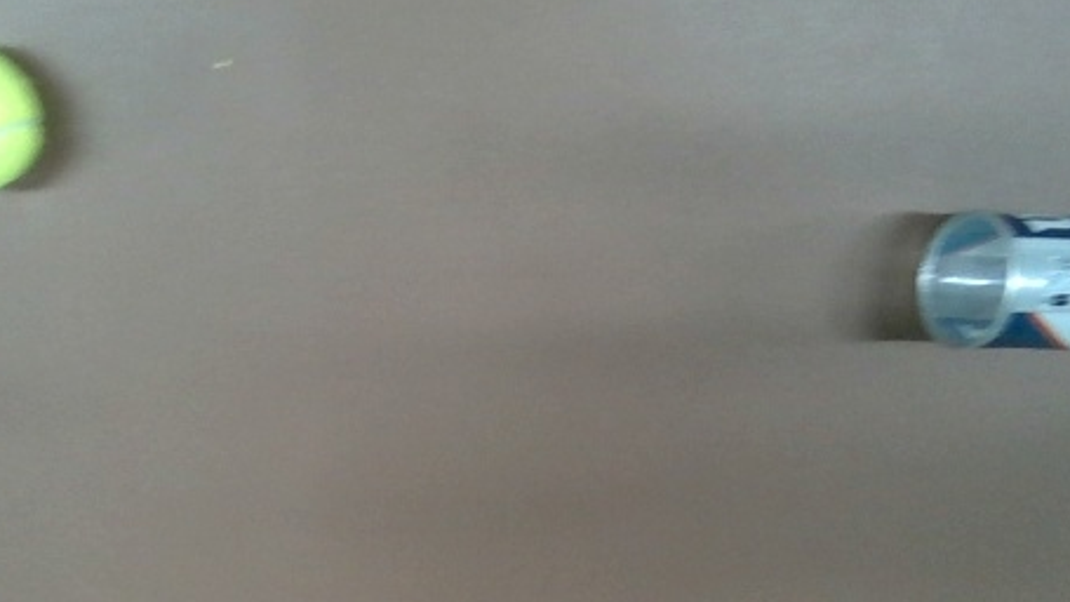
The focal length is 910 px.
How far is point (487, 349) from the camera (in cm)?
52.0
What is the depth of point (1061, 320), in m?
0.478
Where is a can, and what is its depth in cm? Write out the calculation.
Pixel: (1005, 278)
Edges: (1063, 349), (1066, 217)
Span in pixels = √((1066 - 1063)² + (349 - 217)²) = 132 px
True span ≈ 7.0 cm
Distance = focal length · true span / span in pixels = 910 · 7.0 / 132 = 48.3 cm
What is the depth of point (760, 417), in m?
0.555
